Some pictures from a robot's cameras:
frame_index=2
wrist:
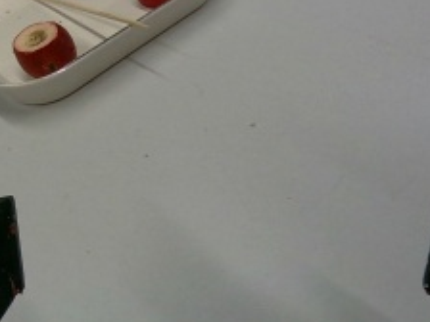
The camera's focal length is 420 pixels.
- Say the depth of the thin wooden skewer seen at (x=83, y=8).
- 257mm, roughly.
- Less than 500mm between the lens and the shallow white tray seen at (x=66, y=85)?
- Yep
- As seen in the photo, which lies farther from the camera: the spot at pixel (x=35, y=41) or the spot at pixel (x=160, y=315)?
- That would be the spot at pixel (x=35, y=41).
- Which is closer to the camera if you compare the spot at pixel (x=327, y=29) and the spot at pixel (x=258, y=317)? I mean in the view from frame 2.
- The closer one is the spot at pixel (x=258, y=317).
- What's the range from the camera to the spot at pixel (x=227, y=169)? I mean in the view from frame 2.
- Approximately 165mm.
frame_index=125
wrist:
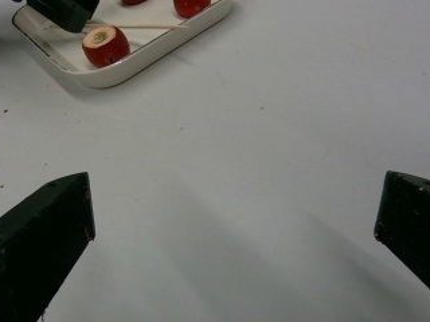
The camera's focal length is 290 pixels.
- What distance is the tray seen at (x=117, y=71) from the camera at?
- 182mm or so.
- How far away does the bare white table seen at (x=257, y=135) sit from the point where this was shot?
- 155mm or so.
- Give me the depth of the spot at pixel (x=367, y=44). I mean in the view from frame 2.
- The depth is 205mm.
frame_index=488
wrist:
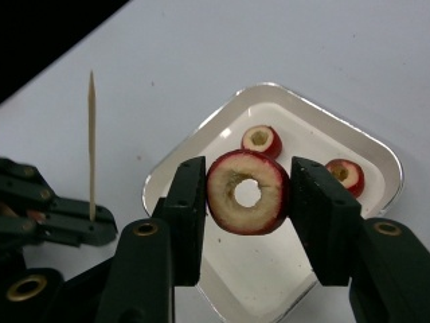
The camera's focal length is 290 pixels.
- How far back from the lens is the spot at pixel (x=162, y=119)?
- Somewhere near 307mm.
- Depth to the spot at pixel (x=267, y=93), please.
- I'd estimate 253mm.
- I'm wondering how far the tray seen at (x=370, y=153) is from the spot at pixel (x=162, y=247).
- About 179mm apart.
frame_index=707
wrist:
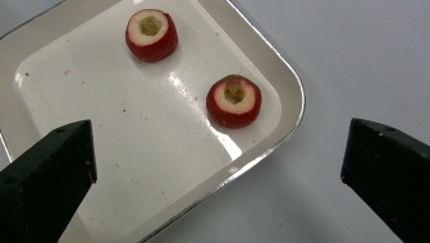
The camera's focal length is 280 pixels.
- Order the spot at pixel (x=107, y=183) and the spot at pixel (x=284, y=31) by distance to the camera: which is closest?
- Closer: the spot at pixel (x=107, y=183)
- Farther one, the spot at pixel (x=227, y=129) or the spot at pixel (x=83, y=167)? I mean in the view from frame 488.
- The spot at pixel (x=83, y=167) is further.
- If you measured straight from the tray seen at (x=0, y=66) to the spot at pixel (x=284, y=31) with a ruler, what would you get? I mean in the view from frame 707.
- Somewhere around 182mm.
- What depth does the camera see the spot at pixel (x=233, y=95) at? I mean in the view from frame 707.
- Maybe 147mm.
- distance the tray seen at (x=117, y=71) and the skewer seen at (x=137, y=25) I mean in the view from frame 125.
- Just about 69mm.
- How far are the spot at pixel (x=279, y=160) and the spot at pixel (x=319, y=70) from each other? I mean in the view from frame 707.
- ~61mm
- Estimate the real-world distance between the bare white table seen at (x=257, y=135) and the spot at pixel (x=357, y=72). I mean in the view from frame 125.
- Roughly 74mm in a straight line.
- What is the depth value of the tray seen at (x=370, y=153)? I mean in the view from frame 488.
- Close to 195mm.
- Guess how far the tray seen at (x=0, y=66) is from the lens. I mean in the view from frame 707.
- About 163mm from the camera.
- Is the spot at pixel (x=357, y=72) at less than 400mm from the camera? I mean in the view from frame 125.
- Yep
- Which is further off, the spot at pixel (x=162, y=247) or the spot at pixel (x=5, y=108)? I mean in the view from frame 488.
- Probably the spot at pixel (x=5, y=108).
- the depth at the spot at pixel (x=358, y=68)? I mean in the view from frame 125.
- 175mm from the camera.
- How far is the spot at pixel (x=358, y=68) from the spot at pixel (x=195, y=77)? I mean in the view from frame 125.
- roughly 99mm
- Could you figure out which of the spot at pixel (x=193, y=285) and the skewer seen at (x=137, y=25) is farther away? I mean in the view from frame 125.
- Looks like the skewer seen at (x=137, y=25).
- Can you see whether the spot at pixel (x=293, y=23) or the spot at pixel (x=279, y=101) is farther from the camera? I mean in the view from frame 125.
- The spot at pixel (x=293, y=23) is further.
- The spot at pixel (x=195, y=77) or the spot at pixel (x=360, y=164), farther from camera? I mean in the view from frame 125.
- The spot at pixel (x=195, y=77) is further away.
